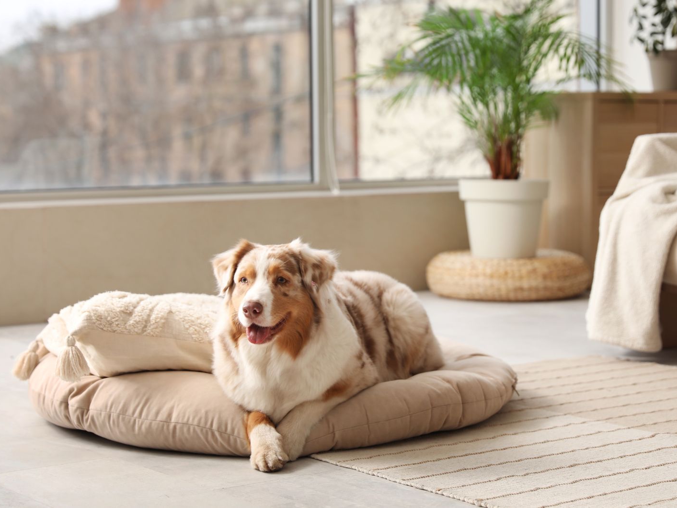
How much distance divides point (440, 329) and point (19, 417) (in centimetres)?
207

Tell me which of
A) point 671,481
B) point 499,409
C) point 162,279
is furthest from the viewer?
point 162,279

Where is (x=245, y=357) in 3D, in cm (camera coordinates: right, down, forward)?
(-23, 26, 236)

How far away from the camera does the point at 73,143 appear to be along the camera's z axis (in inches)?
200

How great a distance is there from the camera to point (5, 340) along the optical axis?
13.7 feet

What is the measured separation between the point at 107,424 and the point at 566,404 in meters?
1.37

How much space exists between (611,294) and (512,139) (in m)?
1.91

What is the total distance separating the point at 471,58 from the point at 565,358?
2351mm

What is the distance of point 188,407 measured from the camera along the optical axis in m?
2.44

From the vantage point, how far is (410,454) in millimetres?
2380

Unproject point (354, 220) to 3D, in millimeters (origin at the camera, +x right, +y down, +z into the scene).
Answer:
(93, -198, 5550)

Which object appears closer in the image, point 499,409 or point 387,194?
point 499,409

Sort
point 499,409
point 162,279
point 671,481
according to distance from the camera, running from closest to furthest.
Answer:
point 671,481 < point 499,409 < point 162,279

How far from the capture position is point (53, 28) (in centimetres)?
496

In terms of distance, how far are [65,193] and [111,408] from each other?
2.72m

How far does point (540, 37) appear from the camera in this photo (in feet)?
17.5

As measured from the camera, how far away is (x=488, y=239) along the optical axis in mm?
5384

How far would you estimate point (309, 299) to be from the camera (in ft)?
7.78

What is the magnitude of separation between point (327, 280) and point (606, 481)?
0.83 metres

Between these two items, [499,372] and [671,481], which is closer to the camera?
[671,481]

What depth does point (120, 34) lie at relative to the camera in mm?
5165

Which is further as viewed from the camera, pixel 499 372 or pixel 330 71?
pixel 330 71

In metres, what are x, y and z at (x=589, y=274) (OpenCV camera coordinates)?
(1.45, 0.12, 5.48)
